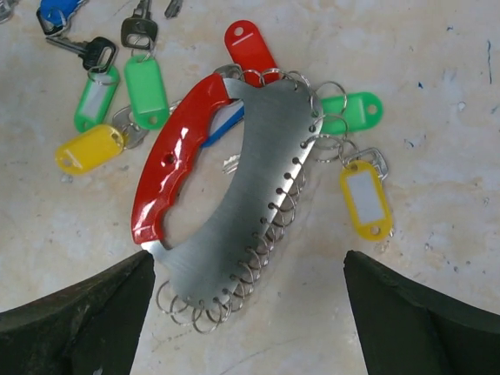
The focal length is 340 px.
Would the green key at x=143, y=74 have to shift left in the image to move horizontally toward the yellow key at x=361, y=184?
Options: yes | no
no
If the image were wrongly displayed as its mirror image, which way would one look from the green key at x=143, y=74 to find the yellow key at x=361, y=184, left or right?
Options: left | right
left
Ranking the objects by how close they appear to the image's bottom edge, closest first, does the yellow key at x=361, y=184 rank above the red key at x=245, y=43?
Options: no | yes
yes
